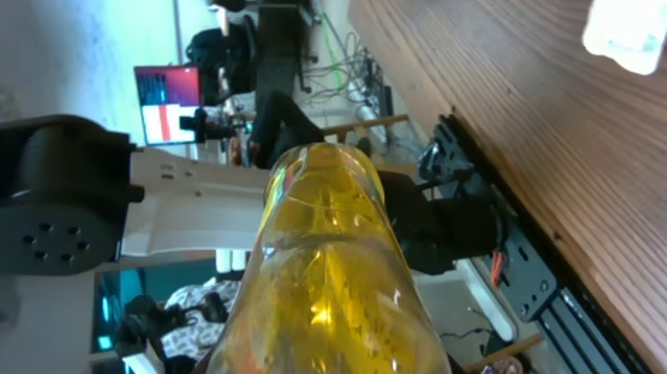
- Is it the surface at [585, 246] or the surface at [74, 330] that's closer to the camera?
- the surface at [585, 246]
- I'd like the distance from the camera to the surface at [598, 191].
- 363 mm
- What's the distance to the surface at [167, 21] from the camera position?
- 3648 mm
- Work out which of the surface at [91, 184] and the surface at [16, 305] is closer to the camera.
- the surface at [91, 184]
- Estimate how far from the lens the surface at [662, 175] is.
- 313 mm
